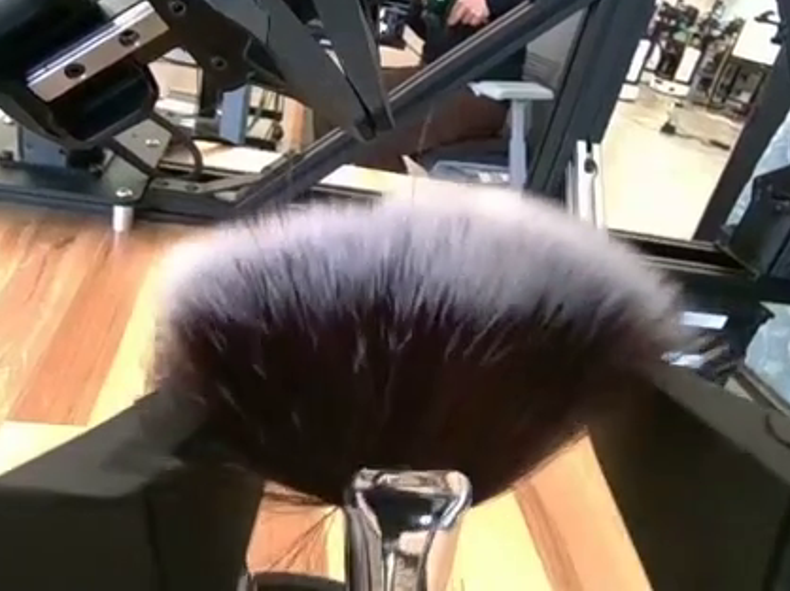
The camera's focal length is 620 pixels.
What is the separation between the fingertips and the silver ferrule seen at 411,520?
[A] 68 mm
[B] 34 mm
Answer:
[B]
